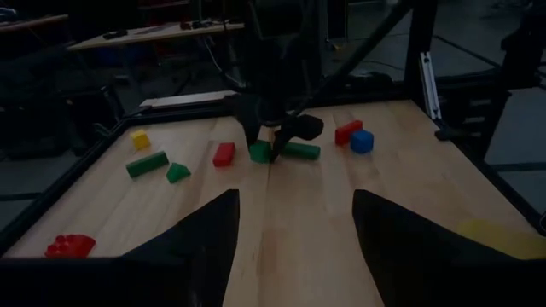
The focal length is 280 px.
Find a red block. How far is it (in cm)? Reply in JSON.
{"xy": [344, 131], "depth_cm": 52.7}
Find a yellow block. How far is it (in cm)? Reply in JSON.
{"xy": [522, 246], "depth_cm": 26.2}
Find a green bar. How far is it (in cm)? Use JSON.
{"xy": [154, 161], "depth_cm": 54.1}
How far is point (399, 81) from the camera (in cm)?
69.9
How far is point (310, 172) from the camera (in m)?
0.48
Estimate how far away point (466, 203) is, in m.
0.38
